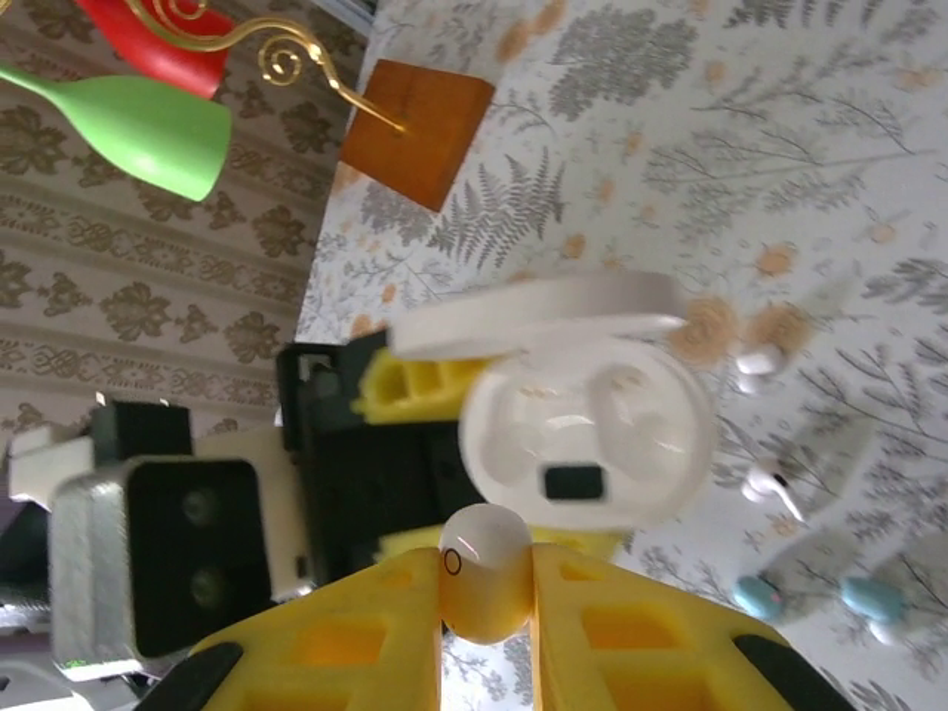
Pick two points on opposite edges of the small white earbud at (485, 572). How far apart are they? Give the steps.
True size ~ 2.1 cm
Endpoints: (485, 504), (485, 643)
Size in the image = 643 - 504 = 139 px
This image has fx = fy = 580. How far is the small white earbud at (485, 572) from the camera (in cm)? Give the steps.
Distance = focal length * true size / size in the image = 580 * 2.1 / 139 = 8.8 cm
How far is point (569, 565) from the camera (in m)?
0.083
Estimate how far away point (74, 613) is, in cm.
11.6
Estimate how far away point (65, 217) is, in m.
0.601
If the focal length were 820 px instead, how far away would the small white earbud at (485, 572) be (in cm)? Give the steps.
Distance = focal length * true size / size in the image = 820 * 2.1 / 139 = 12.4 cm
